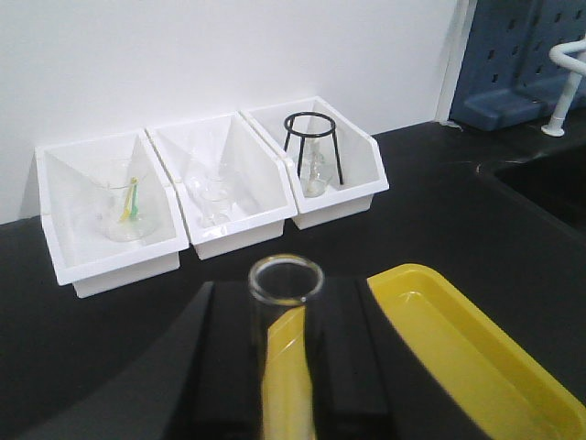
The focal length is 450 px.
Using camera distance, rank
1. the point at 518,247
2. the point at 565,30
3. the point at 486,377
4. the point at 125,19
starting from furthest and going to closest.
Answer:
the point at 565,30
the point at 518,247
the point at 125,19
the point at 486,377

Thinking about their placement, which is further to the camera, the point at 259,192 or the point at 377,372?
the point at 259,192

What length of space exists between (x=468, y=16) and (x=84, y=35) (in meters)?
0.682

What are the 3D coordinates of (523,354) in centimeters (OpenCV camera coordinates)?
(25.9, 16.2, 49.0)

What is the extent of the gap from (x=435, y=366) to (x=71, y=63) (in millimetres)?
595

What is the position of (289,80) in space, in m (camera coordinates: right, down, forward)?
(0.014, -0.213, 0.784)

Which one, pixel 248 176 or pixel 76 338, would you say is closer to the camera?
pixel 76 338

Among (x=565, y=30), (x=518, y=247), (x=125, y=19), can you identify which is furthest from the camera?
(x=565, y=30)

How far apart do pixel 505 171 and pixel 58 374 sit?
30.73 inches

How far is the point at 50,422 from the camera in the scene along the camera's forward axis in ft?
0.206

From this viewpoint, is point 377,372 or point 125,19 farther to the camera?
point 125,19

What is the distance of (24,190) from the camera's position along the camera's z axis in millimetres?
678

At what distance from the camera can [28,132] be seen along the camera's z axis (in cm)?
63.7

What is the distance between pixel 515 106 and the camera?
37.64 inches

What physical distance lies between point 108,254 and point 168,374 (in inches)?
23.87

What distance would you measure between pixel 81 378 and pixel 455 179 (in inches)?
26.11

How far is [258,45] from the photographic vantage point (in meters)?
0.722

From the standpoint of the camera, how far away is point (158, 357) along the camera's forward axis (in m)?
0.080

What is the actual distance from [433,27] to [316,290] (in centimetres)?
88.2

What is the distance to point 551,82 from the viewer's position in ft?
3.455

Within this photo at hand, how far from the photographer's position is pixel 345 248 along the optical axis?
662 mm

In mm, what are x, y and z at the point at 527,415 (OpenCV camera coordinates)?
(250, 216, 464)

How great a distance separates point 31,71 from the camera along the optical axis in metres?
0.598
